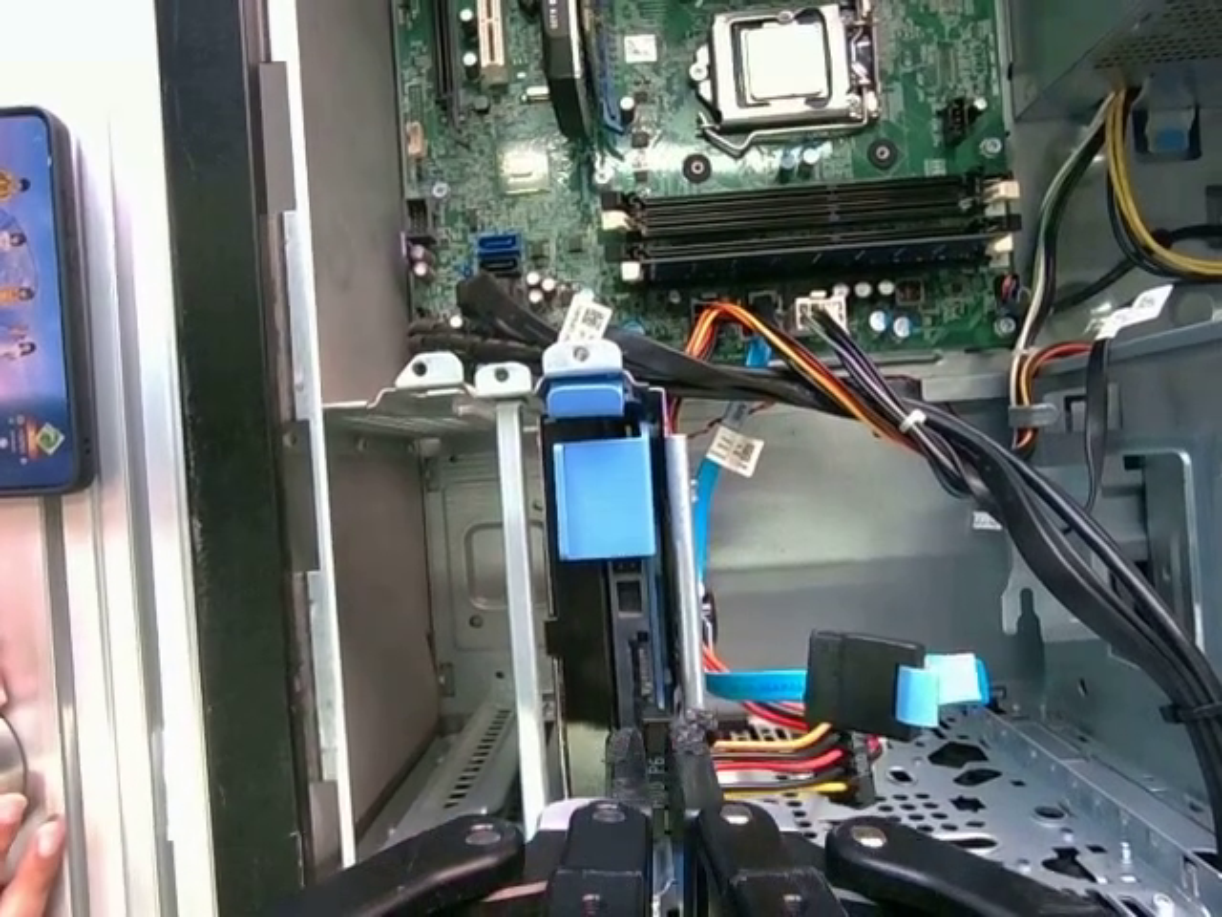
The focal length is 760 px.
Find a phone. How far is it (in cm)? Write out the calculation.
Position in the image: (44, 344)
Endpoints: (47, 113), (47, 493)
Apparent size = 493 - 113 = 380 px
Actual size ≈ 16.2 cm
Distance = focal length * actual size / apparent size = 760 * 16.2 / 380 = 32.4 cm
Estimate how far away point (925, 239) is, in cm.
27.2
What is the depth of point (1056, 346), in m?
0.28
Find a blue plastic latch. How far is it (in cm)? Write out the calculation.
Position in the image: (604, 476)
Endpoints: (601, 441), (608, 559)
Apparent size = sqrt((608 - 601)^2 + (559 - 441)^2) = 118 px
Actual size ≈ 2.6 cm
Distance = focal length * actual size / apparent size = 760 * 2.6 / 118 = 16.7 cm
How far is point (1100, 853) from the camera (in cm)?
20.0
